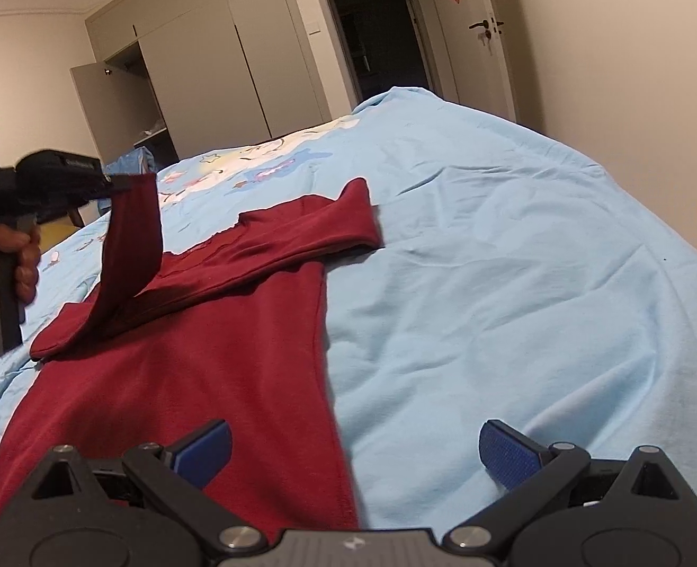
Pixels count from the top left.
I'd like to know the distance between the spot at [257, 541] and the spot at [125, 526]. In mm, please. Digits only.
23

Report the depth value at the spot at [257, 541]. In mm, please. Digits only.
52

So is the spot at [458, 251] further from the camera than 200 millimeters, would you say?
yep

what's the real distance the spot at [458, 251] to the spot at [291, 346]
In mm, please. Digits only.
161

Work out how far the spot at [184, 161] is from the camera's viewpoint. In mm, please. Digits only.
1749

